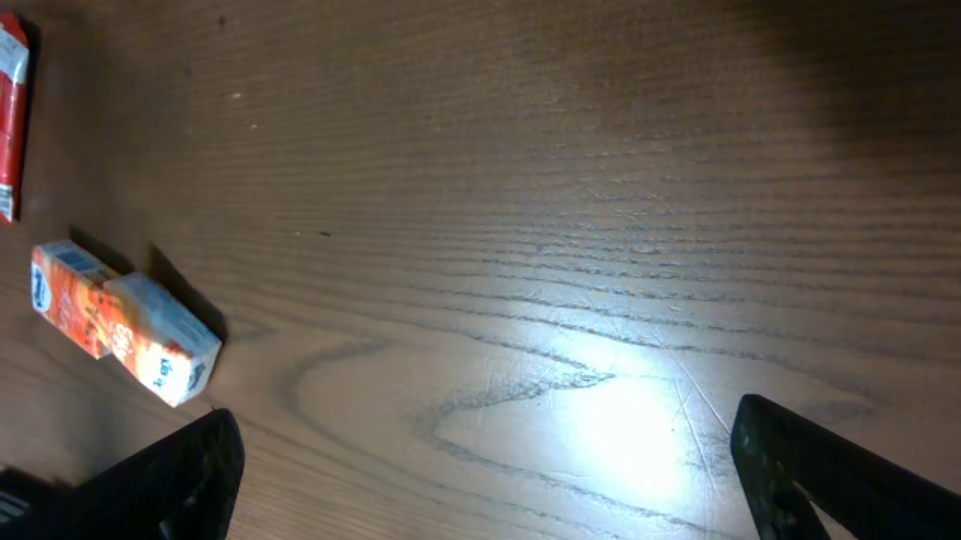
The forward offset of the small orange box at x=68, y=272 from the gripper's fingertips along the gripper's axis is 211 mm.
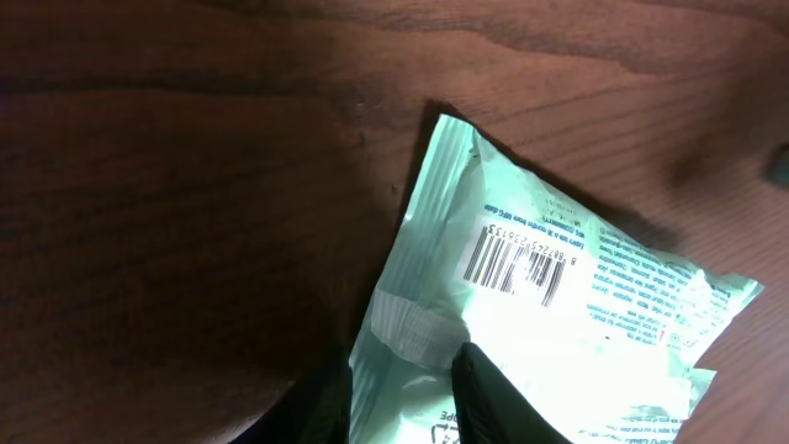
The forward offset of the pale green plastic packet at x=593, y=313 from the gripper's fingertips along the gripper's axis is 19 mm.
